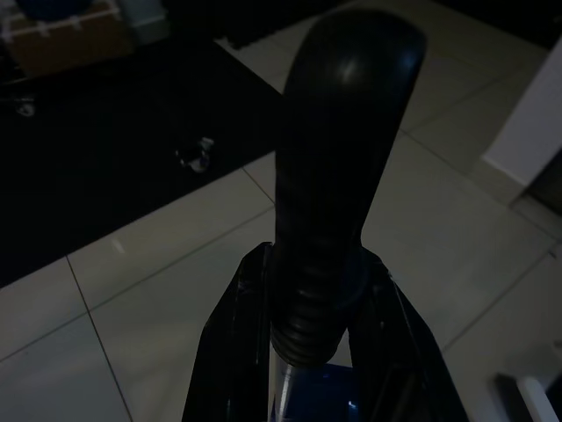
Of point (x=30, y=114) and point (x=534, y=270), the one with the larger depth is point (x=30, y=114).
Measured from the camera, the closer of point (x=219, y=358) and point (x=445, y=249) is point (x=219, y=358).
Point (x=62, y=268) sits 87.4 cm from the camera.
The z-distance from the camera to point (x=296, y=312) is 7.9 cm.
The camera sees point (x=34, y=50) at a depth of 109.1 cm.
